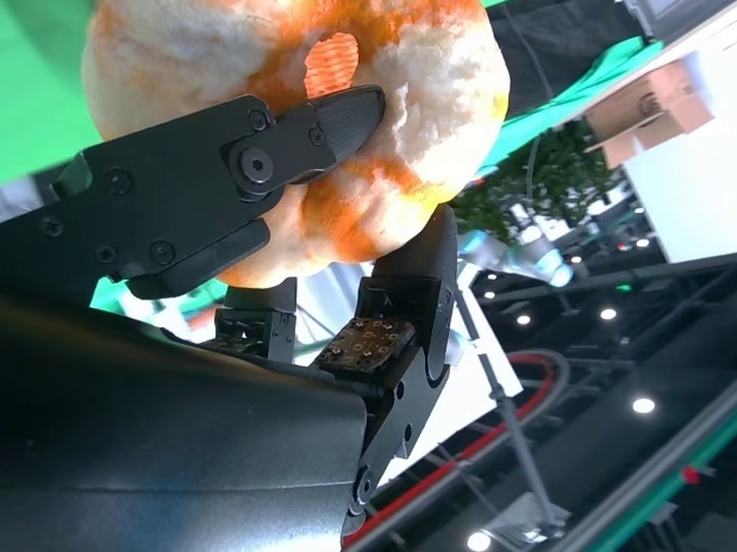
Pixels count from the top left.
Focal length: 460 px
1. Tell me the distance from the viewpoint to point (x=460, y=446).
It's 5538 mm away.
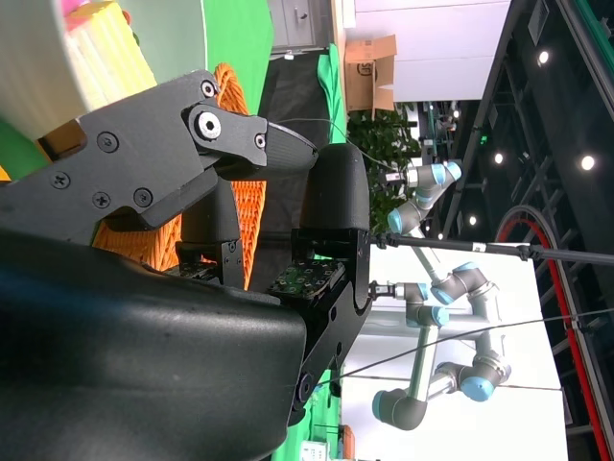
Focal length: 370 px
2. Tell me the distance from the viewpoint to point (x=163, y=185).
It's 102 mm away.
